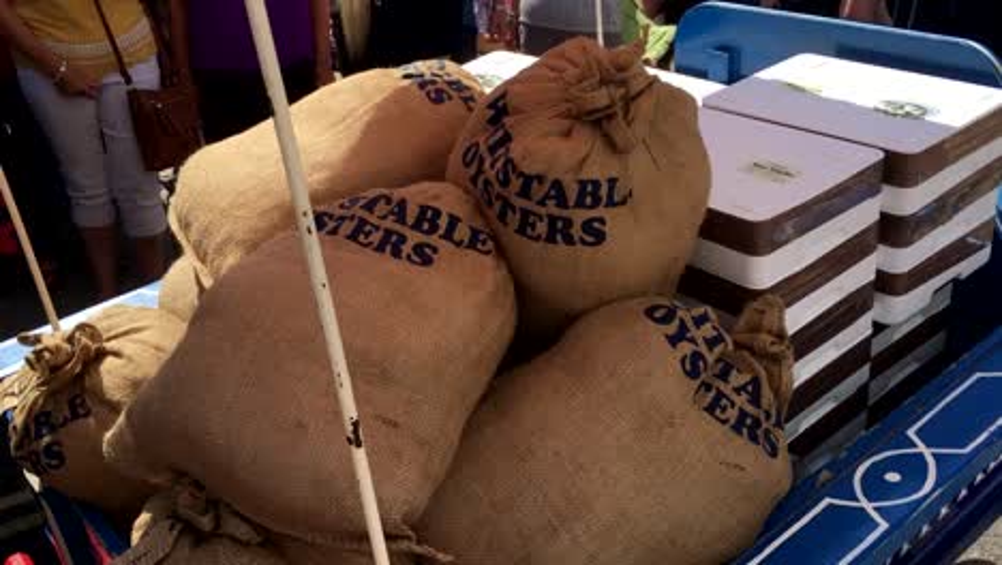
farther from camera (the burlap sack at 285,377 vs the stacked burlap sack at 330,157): the stacked burlap sack
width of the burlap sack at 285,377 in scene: 0.38 metres
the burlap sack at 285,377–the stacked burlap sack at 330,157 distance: 0.51 metres
